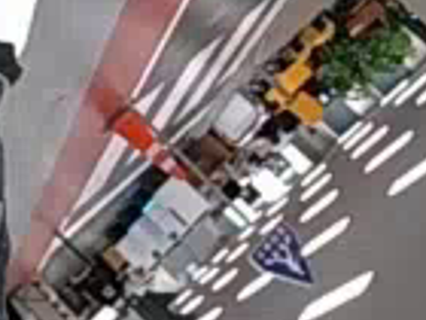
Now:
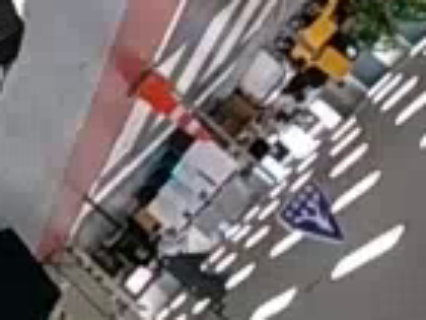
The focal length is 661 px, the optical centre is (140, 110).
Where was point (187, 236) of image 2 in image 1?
[154, 276]
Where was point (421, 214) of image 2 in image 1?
[390, 261]
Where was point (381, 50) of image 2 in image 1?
[353, 98]
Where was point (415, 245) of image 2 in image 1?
[383, 291]
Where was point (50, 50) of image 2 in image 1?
[31, 81]
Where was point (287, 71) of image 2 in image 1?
[261, 114]
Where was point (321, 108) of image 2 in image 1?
[292, 153]
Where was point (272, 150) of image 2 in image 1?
[243, 193]
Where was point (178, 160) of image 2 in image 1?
[149, 197]
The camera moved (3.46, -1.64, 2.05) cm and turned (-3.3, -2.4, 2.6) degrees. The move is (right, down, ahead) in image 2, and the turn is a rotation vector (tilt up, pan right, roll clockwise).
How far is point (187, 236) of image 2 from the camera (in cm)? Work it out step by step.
Same point in image 1: (154, 276)
Lens distortion: small
With the camera's turn undone = (154, 276) rotated by (3.3, 2.4, -2.6) degrees = (188, 235)
Disparity in x = 188 − 187 = 1 px, too small to triangulate
Depth by eye ≈ 1005.1 cm
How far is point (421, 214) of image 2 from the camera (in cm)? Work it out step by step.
Same point in image 1: (390, 261)
Lens distortion: small
With the camera's turn undone = (390, 261) rotated by (3.3, 2.4, -2.6) degrees = (425, 212)
Disparity in x = 425 − 421 = 4 px, too small to triangulate
Depth by eye ≈ 579.3 cm
